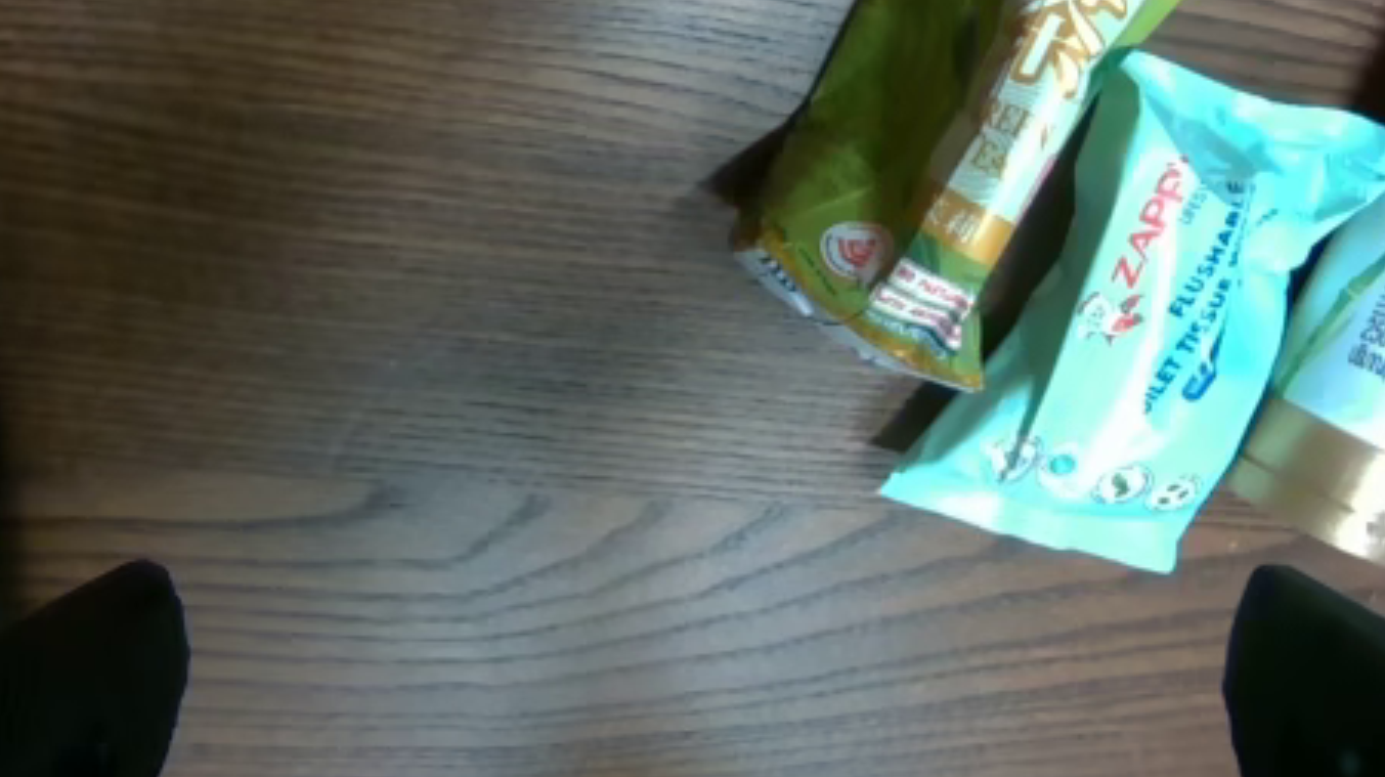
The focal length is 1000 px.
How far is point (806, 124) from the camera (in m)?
0.219
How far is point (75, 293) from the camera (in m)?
0.225
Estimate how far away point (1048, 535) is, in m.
0.253
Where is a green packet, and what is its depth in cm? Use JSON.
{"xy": [1070, 459], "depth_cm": 23.1}
